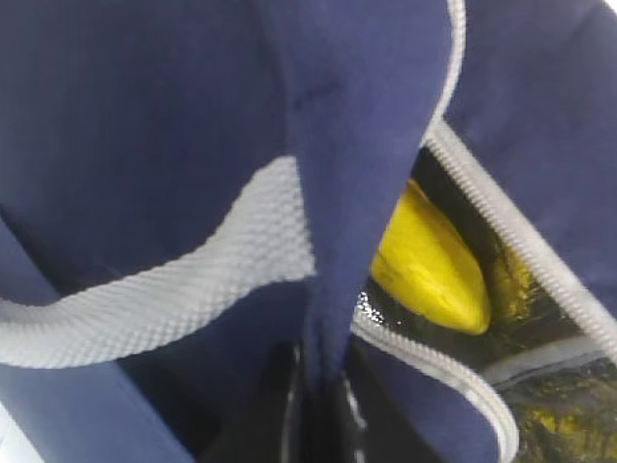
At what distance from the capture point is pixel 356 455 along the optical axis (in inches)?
3.19

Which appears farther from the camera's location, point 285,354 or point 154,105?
point 154,105

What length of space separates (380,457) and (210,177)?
0.211ft

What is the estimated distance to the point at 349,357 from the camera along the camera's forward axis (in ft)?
0.347

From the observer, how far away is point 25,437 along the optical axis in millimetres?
247

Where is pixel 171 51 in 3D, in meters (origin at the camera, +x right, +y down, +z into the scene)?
(-0.027, -0.035, 0.127)

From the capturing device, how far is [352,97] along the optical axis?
0.109 m

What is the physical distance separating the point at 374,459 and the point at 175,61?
0.276 ft

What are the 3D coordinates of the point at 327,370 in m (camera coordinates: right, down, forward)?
(0.003, 0.022, 0.102)

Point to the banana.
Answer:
[430, 268]

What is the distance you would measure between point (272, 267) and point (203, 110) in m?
0.038

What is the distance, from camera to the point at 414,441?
85mm

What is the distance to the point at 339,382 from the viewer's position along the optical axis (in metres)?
0.099

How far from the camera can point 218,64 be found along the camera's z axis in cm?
12.3

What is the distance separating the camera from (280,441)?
0.273 feet

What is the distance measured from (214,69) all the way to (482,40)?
5.6 cm
